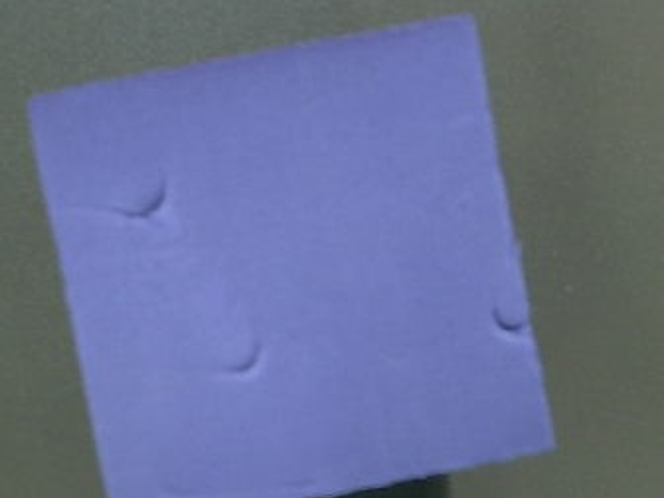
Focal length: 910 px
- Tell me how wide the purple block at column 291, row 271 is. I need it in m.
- I'd say 0.060 meters.
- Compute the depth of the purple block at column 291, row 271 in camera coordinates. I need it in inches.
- 4.8 inches.
